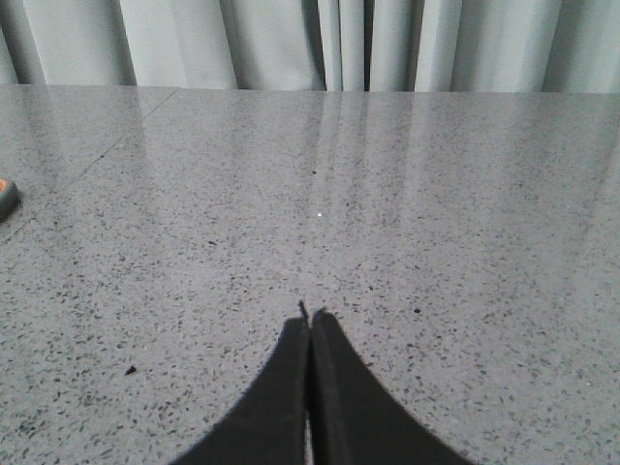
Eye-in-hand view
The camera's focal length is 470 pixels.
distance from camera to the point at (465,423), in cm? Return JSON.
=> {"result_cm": 18.0}
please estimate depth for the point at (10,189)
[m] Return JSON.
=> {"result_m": 0.330}
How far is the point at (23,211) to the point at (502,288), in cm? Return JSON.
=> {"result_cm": 30.6}
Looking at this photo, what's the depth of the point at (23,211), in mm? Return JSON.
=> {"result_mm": 322}
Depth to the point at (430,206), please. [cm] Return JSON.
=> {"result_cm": 33.1}
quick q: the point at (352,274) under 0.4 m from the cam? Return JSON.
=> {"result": true}
